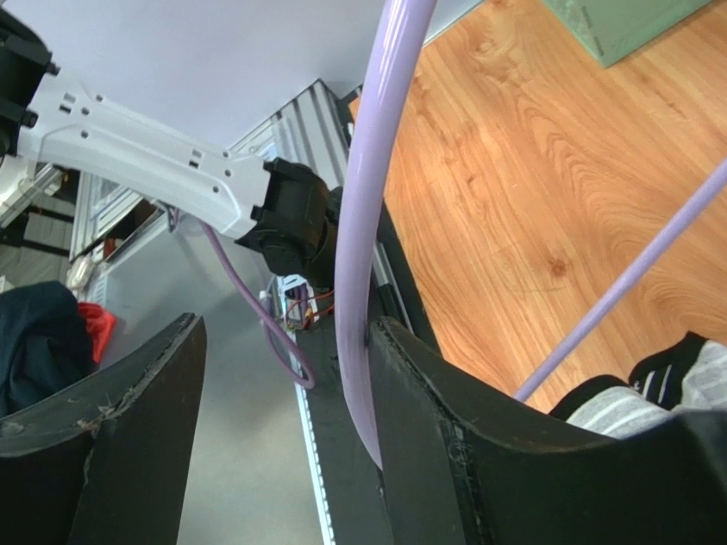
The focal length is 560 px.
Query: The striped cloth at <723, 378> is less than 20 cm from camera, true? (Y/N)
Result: N
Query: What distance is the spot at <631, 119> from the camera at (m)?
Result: 0.493 m
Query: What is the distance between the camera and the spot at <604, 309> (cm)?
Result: 42.8 cm
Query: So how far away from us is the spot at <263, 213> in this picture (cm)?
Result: 45.4 cm
